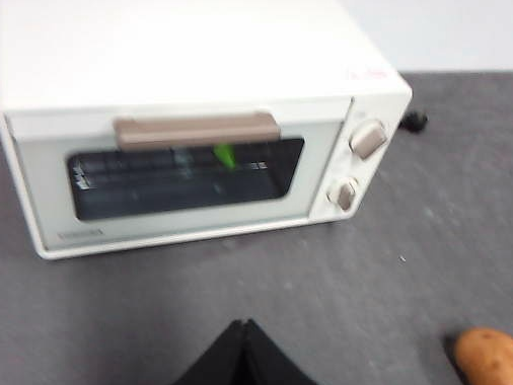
Say whether the arm needs to shift left or right to align with the eggplant located at (226,155).
Answer:
left
how far do I still have to push forward to be even with the eggplant located at (226,155)
[cm]
Answer:
34.8
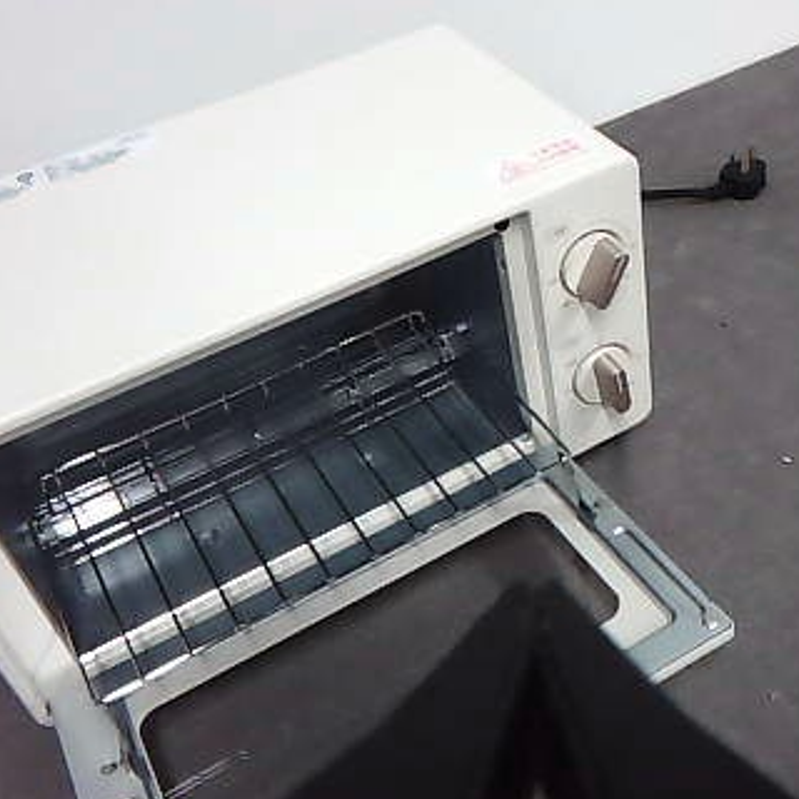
Say whether the arm needs to shift left or right to align with the oven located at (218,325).
Answer:
left
how far do I still have to push forward to be even with the oven
[cm]
Answer:
35.0
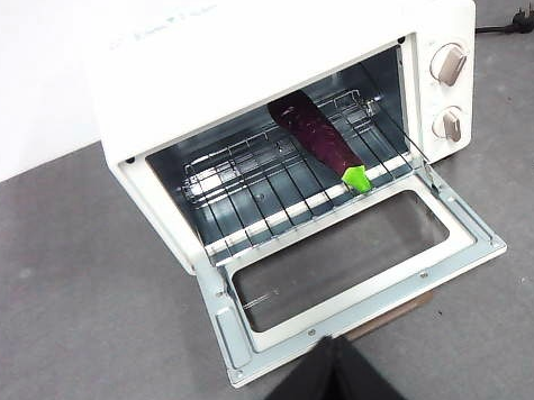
Say whether the arm needs to shift left or right to align with the oven.
Answer:
left
how far do I still have to push forward to be even with the eggplant
[cm]
Answer:
43.8
